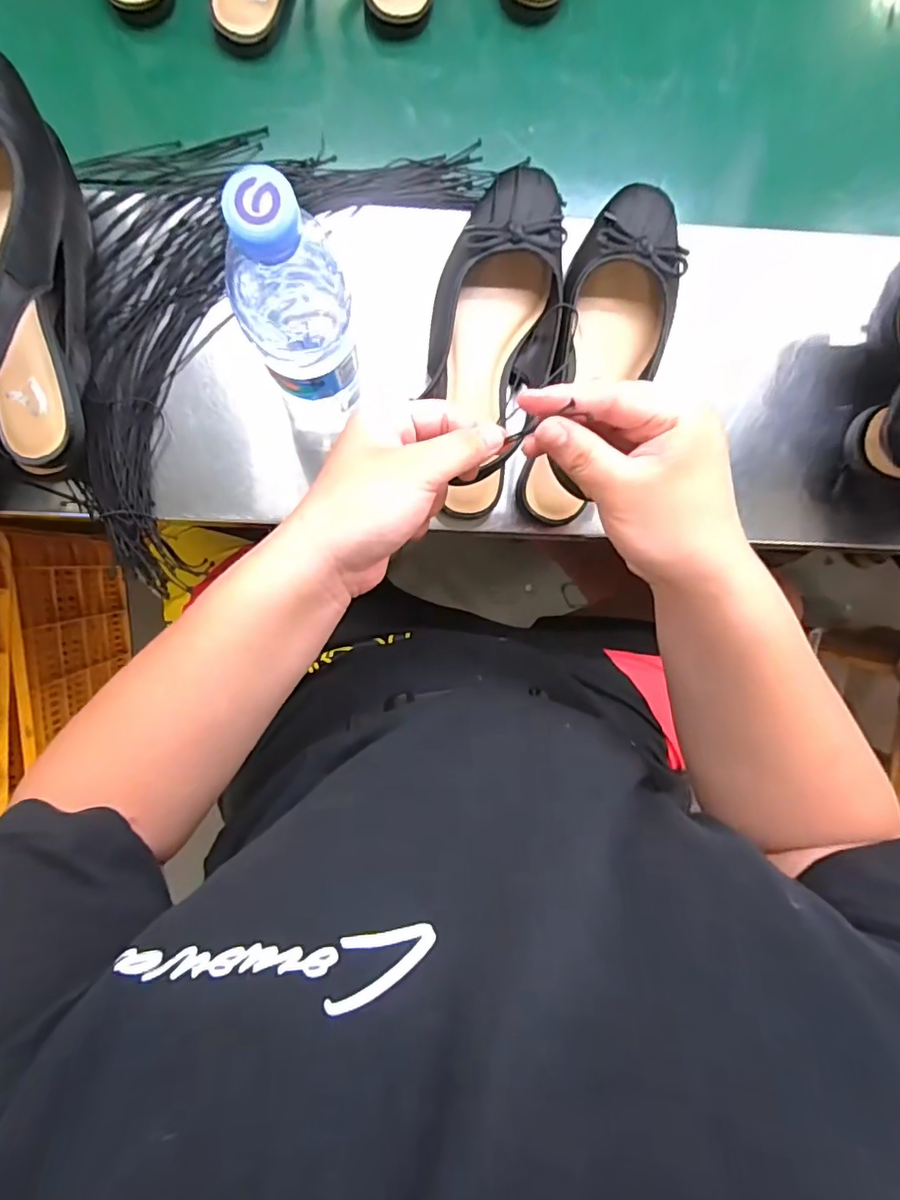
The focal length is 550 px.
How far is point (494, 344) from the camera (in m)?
0.377
